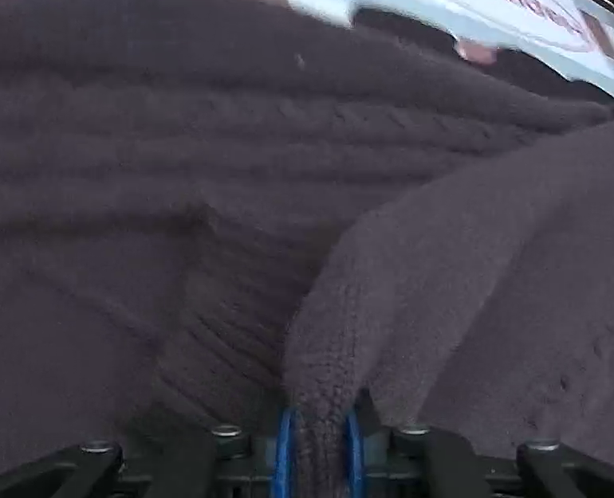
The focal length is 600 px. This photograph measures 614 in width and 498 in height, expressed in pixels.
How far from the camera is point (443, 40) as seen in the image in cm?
38.1

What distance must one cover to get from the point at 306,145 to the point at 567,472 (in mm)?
194

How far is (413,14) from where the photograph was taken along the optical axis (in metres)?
0.379

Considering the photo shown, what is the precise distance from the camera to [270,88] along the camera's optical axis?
260mm

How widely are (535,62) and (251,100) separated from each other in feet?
0.924

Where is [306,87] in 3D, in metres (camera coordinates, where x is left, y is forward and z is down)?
(0.000, 0.268, -0.074)

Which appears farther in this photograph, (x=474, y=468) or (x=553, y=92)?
(x=553, y=92)

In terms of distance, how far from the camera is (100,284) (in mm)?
196

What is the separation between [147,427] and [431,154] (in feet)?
0.611

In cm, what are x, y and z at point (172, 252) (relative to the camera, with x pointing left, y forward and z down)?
(4.9, 21.4, 0.1)

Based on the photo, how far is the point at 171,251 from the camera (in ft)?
0.702

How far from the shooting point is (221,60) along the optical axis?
9.78 inches

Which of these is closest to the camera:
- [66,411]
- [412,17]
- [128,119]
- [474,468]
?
[474,468]

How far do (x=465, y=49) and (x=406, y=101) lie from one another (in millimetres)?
128

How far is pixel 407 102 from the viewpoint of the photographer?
29.6 cm

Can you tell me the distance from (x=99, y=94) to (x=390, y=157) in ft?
0.435

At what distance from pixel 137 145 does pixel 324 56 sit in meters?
0.104

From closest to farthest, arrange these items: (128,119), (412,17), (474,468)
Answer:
(474,468) → (128,119) → (412,17)

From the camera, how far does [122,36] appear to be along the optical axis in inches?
8.90

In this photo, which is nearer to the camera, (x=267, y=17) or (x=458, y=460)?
(x=458, y=460)

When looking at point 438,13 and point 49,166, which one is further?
point 438,13

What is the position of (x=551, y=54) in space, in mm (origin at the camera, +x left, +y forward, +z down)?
(-207, 461, -168)

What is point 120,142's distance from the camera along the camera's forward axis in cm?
21.9
